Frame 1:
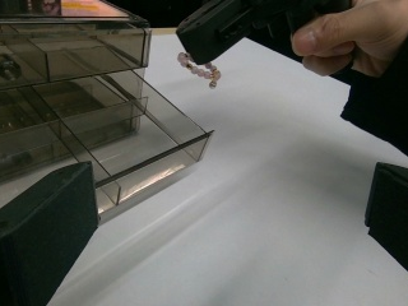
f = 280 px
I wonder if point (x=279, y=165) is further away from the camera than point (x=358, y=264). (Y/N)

Y

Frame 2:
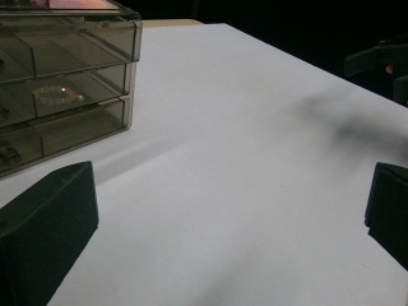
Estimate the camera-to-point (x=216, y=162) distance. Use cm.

26.4 cm

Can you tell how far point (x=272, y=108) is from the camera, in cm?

38.1 cm

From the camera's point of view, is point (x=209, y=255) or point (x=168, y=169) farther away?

point (x=168, y=169)

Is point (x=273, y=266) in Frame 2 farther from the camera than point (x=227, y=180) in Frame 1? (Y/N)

N

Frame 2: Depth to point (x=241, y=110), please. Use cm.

35.7 cm

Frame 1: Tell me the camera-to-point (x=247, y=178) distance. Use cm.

26.1 cm

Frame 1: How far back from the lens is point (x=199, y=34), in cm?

16.2 cm

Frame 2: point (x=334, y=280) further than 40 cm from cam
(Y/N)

N

